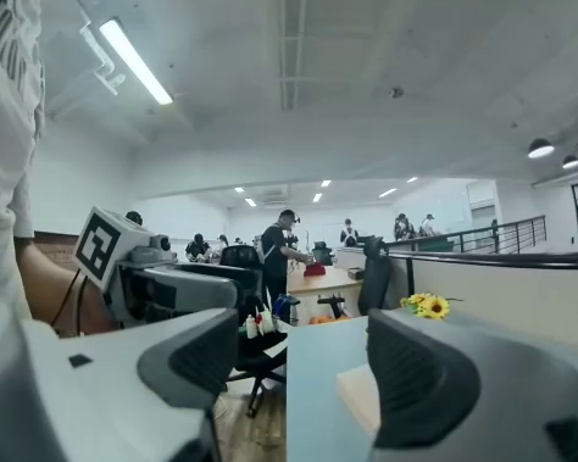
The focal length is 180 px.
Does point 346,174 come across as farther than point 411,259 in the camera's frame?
Yes

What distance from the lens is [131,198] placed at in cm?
265.0

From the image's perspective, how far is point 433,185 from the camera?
4.971 meters

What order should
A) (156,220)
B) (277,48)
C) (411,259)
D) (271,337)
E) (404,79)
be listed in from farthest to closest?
(156,220) → (404,79) → (277,48) → (271,337) → (411,259)

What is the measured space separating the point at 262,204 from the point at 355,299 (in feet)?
13.299

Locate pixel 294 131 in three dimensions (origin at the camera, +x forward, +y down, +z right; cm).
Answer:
(267.0, -159.6, 7.3)

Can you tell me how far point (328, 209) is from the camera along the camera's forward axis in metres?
5.423

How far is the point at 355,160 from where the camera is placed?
2.721 m

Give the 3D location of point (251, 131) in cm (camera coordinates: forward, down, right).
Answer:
(267.8, -160.1, -61.9)

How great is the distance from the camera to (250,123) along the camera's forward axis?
267.9cm

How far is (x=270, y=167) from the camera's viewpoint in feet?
8.802

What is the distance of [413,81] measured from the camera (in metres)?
1.944

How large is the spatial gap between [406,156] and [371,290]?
8.961ft

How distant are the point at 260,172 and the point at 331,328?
239.9 centimetres

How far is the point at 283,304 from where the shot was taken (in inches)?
54.55

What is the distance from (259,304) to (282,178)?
186.0 cm

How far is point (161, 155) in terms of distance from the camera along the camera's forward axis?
2689 mm

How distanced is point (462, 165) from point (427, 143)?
3.395 feet

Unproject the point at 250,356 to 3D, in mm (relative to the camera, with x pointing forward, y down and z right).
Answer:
(1125, 860, -270)

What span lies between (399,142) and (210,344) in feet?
11.895

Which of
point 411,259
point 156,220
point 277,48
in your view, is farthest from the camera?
point 156,220

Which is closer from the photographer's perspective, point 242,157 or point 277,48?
point 277,48

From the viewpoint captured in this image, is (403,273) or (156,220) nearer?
(403,273)
